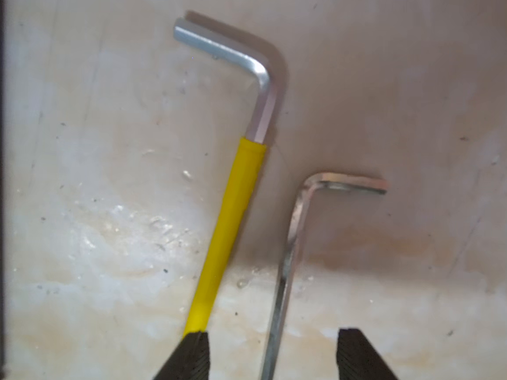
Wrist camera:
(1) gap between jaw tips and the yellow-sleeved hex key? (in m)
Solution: Distance from the fingertips to the yellow-sleeved hex key: 0.094 m.
